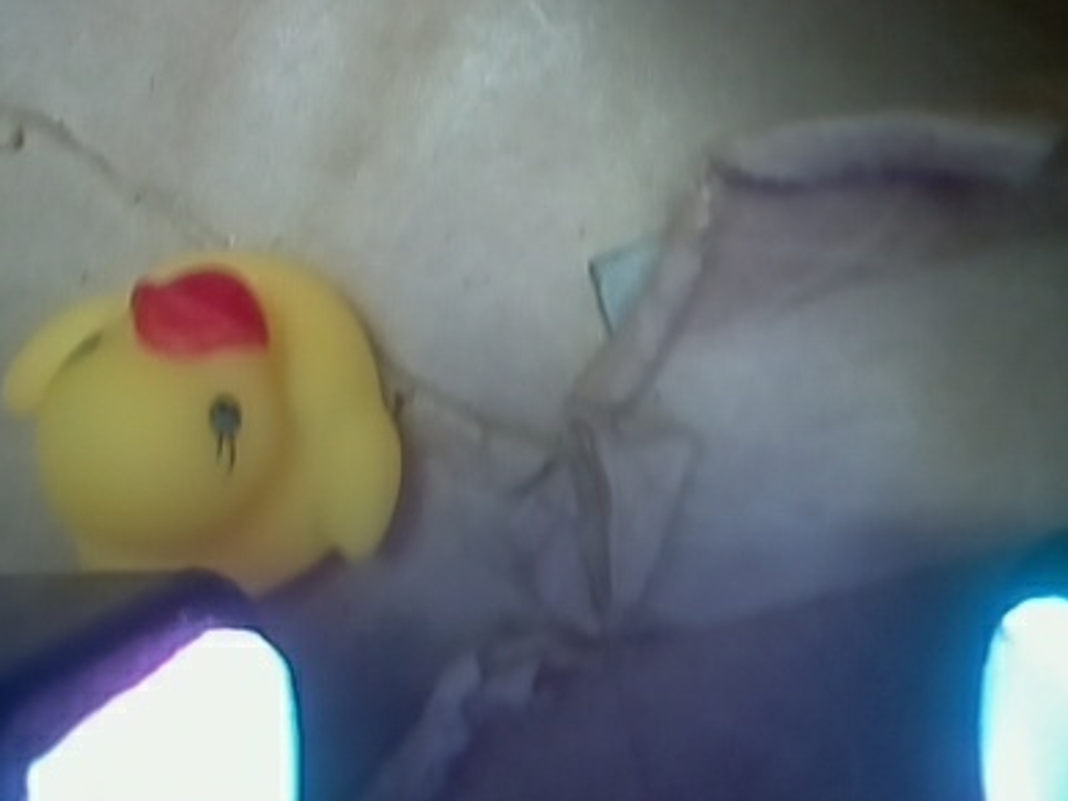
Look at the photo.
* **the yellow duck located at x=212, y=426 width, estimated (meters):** 0.028
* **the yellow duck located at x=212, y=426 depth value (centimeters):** 6.9
